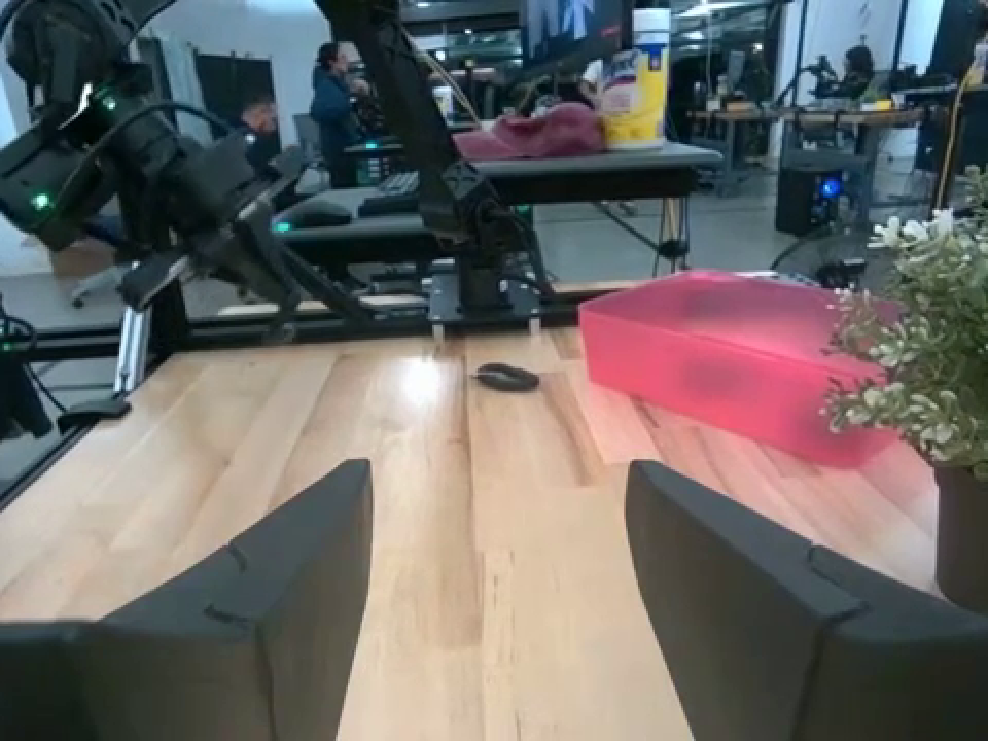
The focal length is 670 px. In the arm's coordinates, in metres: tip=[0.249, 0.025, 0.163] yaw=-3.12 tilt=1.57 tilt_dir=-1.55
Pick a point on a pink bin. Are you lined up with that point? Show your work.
Pink bin: at (707, 340)
Going straight down, the gripper lands: below the picture
Error right in the picture ≈ 0.176 m
Error up in the picture ≈ 0.368 m
Picture right, in the arm's axes = (cos(yaw), sin(yaw)) = (cos(-3.12), sin(-3.12)) = (-1.000, -0.022)
Picture up, in the arm's axes = (-sin(yaw), cos(yaw)) = (0.022, -1.000)
Move = error right · picture right + error up · picture up = 0.176 · (-1.000, -0.022) + 0.368 · (0.022, -1.000) = (-0.168, -0.372) m
Goal = tip + move = (0.249, 0.025) + (-0.168, -0.372) = (0.081, -0.347) m
Length of the move = √((-0.168)² + (-0.372)²) = 0.408 m
Lined up (within 0.02 m)? 0.408 ≥ 0.02, so no
